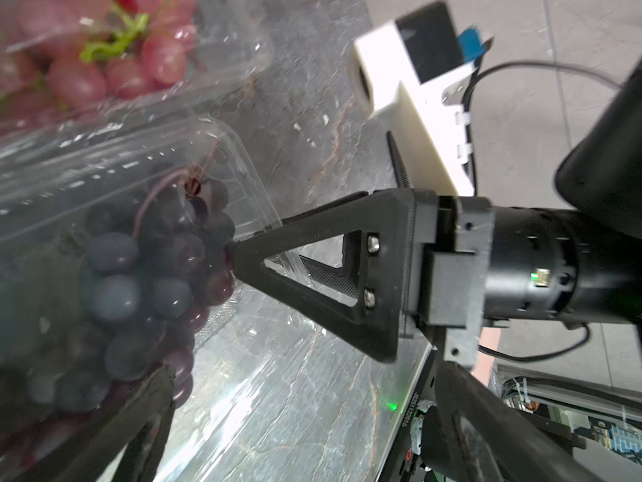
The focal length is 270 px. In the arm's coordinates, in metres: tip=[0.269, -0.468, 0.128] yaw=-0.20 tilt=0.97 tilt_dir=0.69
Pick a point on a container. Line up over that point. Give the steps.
Container: at (76, 248)
Where the gripper would land: (191, 345)
Error right in the picture ≈ -0.065 m
Error up in the picture ≈ 0.051 m
Picture right, in the arm's axes = (cos(yaw), sin(yaw)) = (cos(-0.20), sin(-0.20)) = (0.980, -0.199)
Picture up, in the arm's axes = (-sin(yaw), cos(yaw)) = (0.199, 0.980)
Move = error right · picture right + error up · picture up = -0.065 · (0.980, -0.199) + 0.051 · (0.199, 0.980) = (-0.054, 0.063) m
Target = tip + move = (0.269, -0.468) + (-0.054, 0.063) = (0.215, -0.405) m
Distance to move = √((-0.054)² + 0.063²) = 0.083 m
Lined up before moving (within 0.02 m)? 0.083 ≥ 0.02, so no
